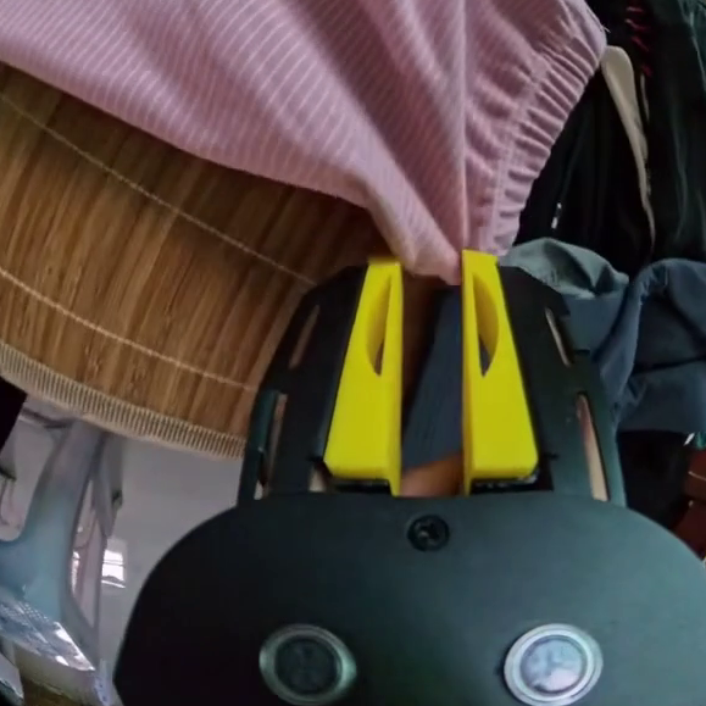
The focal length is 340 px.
When you look at this photo, can you tell me which of the two, point (x=506, y=446) or point (x=607, y=549), is positioned farther away from the camera that took it?
1: point (x=506, y=446)
2: point (x=607, y=549)
1
Compare the depth of point (x=298, y=522) and point (x=255, y=203); which is closer to the camera?
1: point (x=255, y=203)
2: point (x=298, y=522)
2
Give me the depth of point (x=583, y=121).
1: 568 millimetres
2: 296 millimetres
3: 1089 millimetres
4: 2088 millimetres
2
Tell me how far into the scene point (x=585, y=183) sits, measured from the camera.
1: 544 millimetres
2: 335 millimetres
2
Camera-to-point (x=276, y=524) range?
1: 306 millimetres
2: 100 millimetres
3: 57 millimetres
4: 175 millimetres
3
Using depth, how far is point (x=607, y=549) from point (x=276, y=524)?
1: 11 millimetres
2: 33 millimetres
3: 19 millimetres
4: 55 millimetres
4
